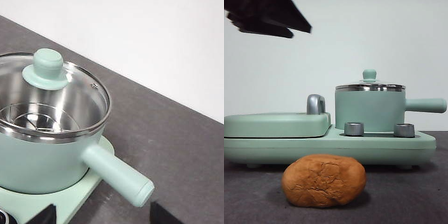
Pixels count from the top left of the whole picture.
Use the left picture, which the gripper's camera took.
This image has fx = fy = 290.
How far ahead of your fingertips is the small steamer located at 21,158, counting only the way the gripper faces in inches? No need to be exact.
Around 6 in.
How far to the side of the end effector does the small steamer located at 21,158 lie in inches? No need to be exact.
Left 3 in.
